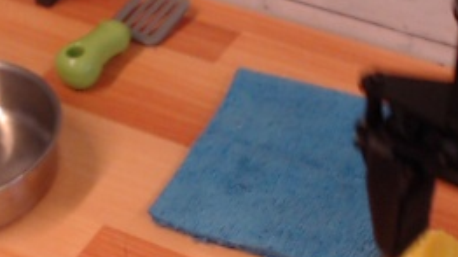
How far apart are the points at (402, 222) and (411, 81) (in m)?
0.053
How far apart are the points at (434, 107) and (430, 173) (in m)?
0.027
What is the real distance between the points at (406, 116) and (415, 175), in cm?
2.3
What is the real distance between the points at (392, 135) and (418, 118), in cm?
1.2
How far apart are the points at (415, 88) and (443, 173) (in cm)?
3.1
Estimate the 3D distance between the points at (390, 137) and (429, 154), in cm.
1.5
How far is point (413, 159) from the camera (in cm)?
37.0
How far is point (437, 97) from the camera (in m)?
0.359
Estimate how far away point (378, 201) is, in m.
0.380
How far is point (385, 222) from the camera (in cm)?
38.4
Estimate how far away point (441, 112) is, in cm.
35.2
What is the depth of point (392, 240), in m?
0.387
